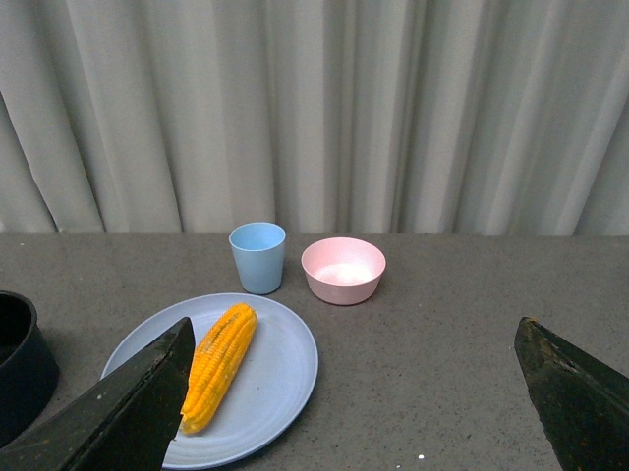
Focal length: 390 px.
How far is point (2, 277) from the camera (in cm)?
60.2
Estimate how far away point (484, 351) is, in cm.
46.5
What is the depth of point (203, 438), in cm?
36.3
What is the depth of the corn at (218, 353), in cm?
42.6
